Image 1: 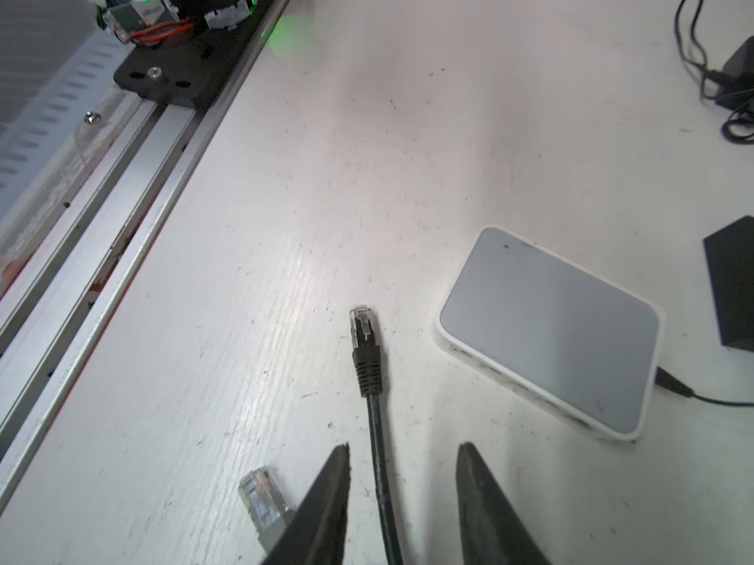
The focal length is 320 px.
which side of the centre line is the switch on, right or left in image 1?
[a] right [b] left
[a] right
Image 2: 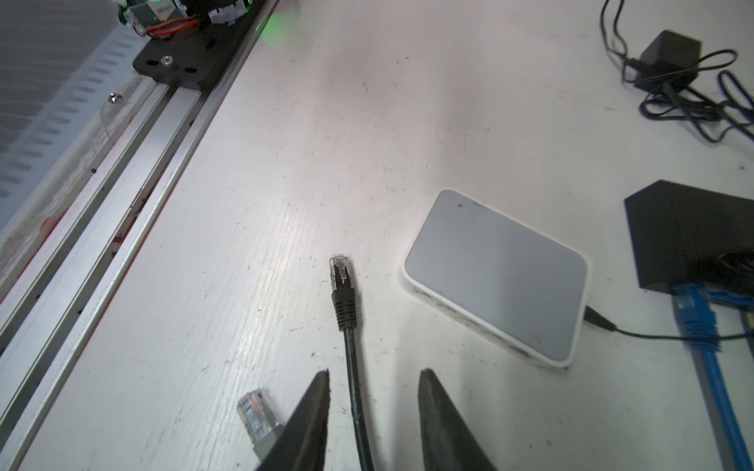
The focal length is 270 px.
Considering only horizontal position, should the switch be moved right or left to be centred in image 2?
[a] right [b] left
[b] left
